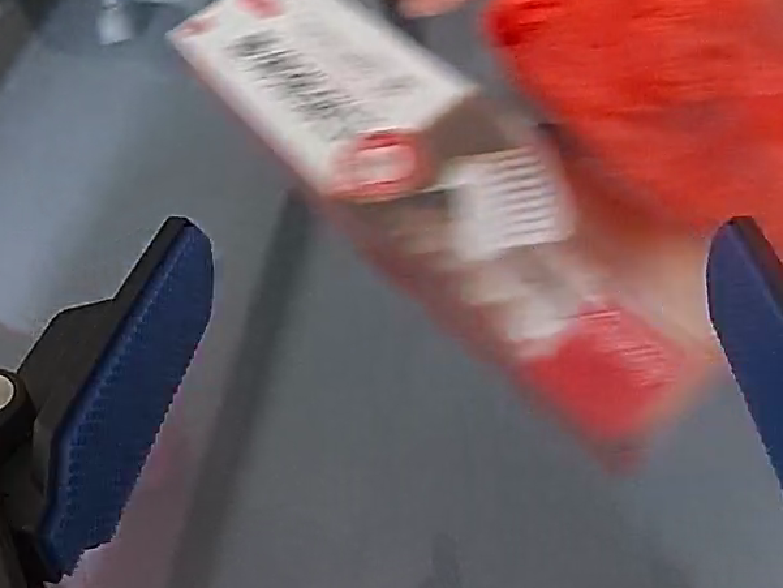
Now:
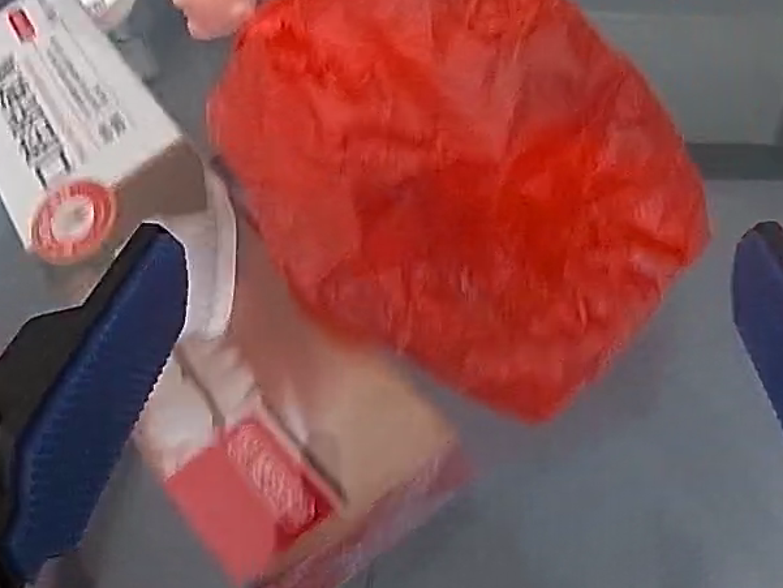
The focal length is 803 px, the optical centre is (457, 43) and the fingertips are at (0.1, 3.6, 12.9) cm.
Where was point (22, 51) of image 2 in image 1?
[276, 25]
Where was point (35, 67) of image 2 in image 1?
[294, 38]
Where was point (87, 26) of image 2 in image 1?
[334, 1]
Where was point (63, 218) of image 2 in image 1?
[363, 167]
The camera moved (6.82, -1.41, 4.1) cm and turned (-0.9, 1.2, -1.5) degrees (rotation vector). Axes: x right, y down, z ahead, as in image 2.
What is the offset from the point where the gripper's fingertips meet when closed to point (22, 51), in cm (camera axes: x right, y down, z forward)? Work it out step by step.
Same point in image 1: (276, 25)
Lens distortion: too large to triangulate
Estimated depth ≈ 22.7 cm
Right of the camera ≈ -13.8 cm
Down from the camera ≈ 0.3 cm
From the fingertips = (right, down, depth) - fingertips = (-13.8, 0.3, 22.7) - (0.1, 3.6, 12.9) = (-13.9, -3.3, 9.8) cm
Is that point where the fingertips would close? no
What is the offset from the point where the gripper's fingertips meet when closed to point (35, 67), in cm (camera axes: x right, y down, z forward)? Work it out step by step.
Same point in image 1: (294, 38)
Lens distortion: too large to triangulate
Estimated depth ≈ 22.1 cm
Right of the camera ≈ -12.9 cm
Down from the camera ≈ 0.7 cm
From the fingertips = (right, down, depth) - fingertips = (-12.9, 0.7, 22.1) - (0.1, 3.6, 12.9) = (-13.0, -2.9, 9.2) cm
Is that point where the fingertips would close? no
